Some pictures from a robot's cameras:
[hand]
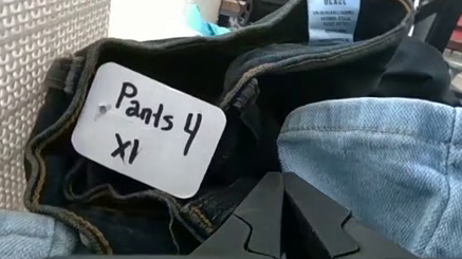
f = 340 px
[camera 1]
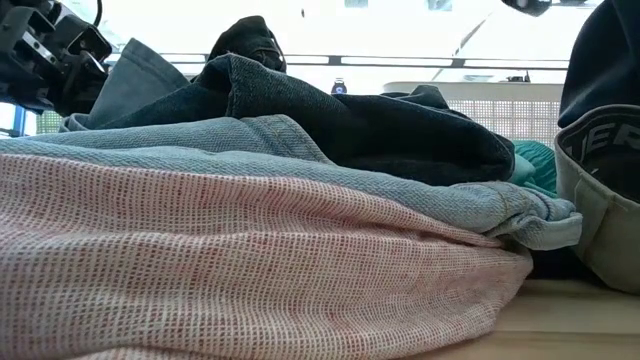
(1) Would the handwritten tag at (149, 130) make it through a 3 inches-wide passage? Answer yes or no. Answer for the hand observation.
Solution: Yes
